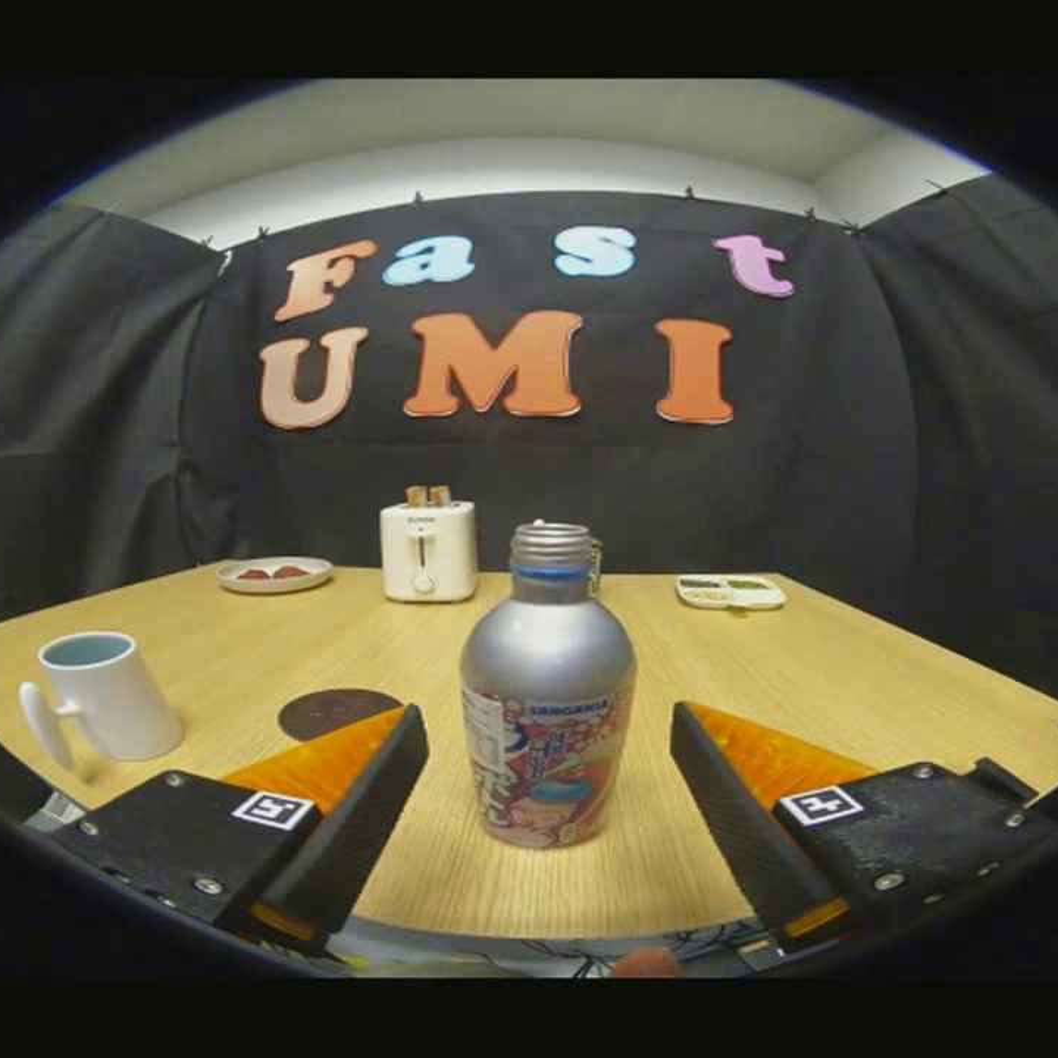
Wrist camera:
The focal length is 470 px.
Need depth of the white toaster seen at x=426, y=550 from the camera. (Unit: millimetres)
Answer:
700 millimetres.
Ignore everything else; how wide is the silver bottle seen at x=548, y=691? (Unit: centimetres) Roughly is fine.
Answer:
7 centimetres.
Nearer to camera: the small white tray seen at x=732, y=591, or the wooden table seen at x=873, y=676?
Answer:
The wooden table.
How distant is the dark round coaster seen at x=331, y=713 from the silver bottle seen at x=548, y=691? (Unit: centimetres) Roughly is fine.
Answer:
26 centimetres.
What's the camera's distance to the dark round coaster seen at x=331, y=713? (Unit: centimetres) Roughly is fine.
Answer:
34 centimetres.
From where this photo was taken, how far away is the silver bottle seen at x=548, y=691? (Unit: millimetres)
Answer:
166 millimetres.
